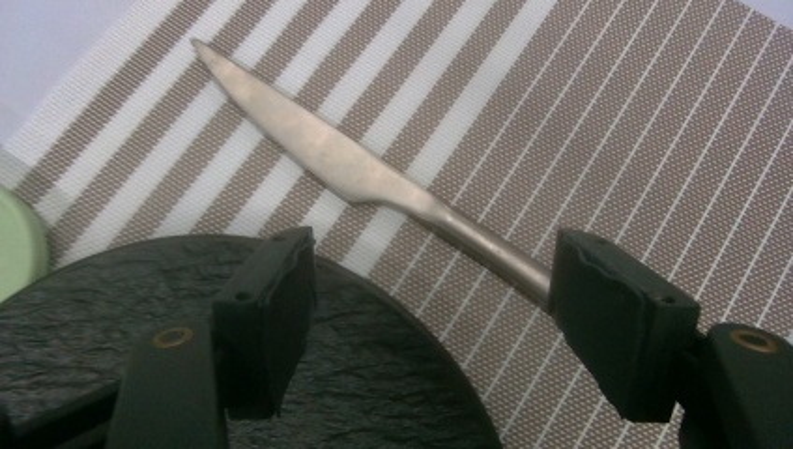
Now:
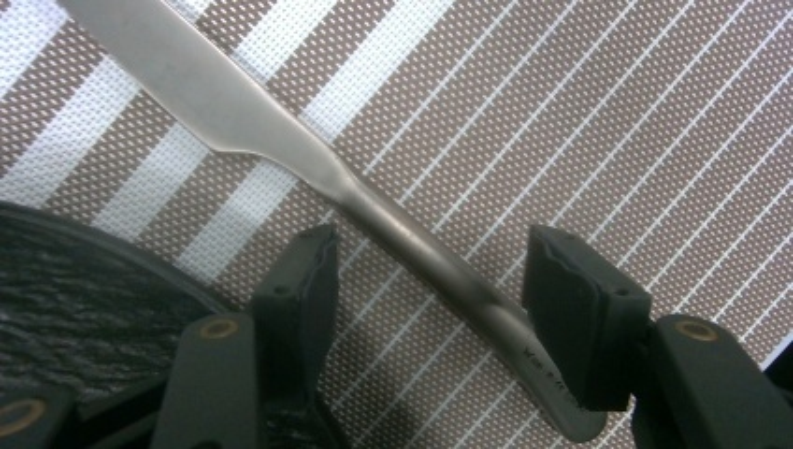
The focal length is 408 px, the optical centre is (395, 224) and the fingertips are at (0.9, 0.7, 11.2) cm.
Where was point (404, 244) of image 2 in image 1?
[484, 250]
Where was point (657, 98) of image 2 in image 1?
[661, 160]
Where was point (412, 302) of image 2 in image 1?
[497, 295]
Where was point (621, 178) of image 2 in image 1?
[650, 214]
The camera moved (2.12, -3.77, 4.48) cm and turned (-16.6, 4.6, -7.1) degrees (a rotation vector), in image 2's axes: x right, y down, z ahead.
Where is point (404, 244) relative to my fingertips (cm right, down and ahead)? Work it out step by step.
In image 1: (484, 250)
Lens distortion: small
Corrected for the turn = (484, 250) rotated by (16.6, -4.6, 7.1) degrees = (455, 140)
Parallax in y = 140 − 244 = -104 px
Pixels from centre = 140 − 224 = -84 px
Depth = (focal length × move down − pixels from centre × move ahead) / parallax = (408 × (-3.77) − (-84) × 4.48) / (-104) = (-1538.16 − (-376.32)) / (-104) = -1161.84 / (-104) = 11.2 cm
Right of the camera = (x − centre x) × depth / focal length = (404 − 395) × 11.2 / 408 = 0.2 cm
Down from the camera = (y − centre y) × depth / focal length = (244 − 224) × 11.2 / 408 = 0.5 cm
Offset = (right, down, depth) − fingertips = (0.2, 0.5, 11.2) − (0.9, 0.7, 11.2) = (-0.7, -0.2, 0.0) cm
Between the fingers? yes
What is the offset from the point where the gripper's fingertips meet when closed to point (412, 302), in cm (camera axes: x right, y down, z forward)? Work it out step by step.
In image 1: (497, 295)
Lens distortion: small
Corrected for the turn = (497, 295) rotated by (16.6, -4.6, 7.1) degrees = (460, 186)
Parallax in y = 186 − 302 = -116 px
Pixels from centre = 186 − 224 = -38 px
Depth = (focal length × move down − pixels from centre × move ahead) / parallax = (408 × (-3.77) − (-38) × 4.48) / (-116) = (-1538.16 − (-170.24)) / (-116) = -1367.92 / (-116) = 11.8 cm
Right of the camera = (x − centre x) × depth / focal length = (412 − 395) × 11.8 / 408 = 0.5 cm
Down from the camera = (y − centre y) × depth / focal length = (302 − 224) × 11.8 / 408 = 2.3 cm
Offset = (right, down, depth) − fingertips = (0.5, 2.3, 11.8) − (0.9, 0.7, 11.2) = (-0.4, 1.6, 0.6) cm
Between the fingers? maybe
